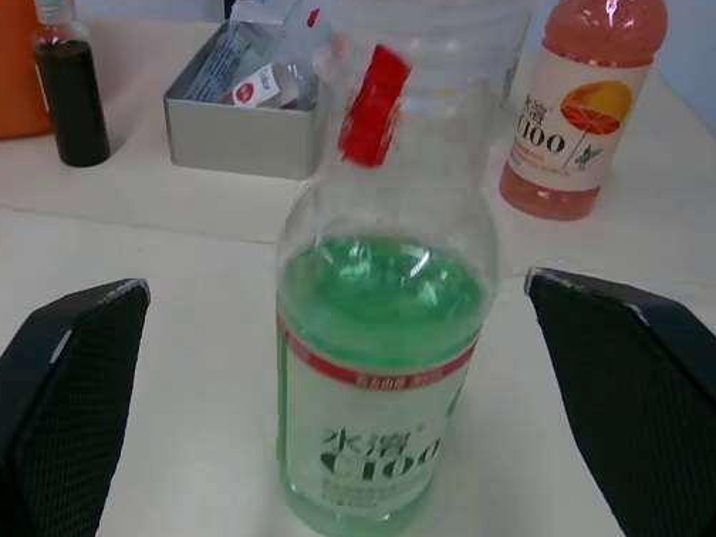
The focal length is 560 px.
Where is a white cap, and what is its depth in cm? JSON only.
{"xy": [53, 7], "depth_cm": 35.3}
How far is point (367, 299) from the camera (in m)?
0.139
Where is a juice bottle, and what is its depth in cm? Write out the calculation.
Pixel: (605, 29)
Edge pixels: (546, 39), (643, 80)
Apparent size = sqrt((643 - 546)^2 + (80 - 39)^2) = 105 px
True size ≈ 5.8 cm
Distance = focal length * true size / apparent size = 560 * 5.8 / 105 = 30.9 cm
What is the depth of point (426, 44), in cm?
8.6
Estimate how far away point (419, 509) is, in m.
0.208
